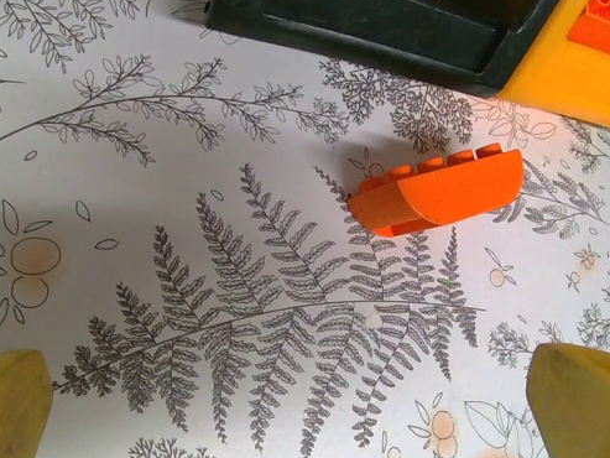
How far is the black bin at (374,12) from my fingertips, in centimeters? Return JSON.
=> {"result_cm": 11.7}
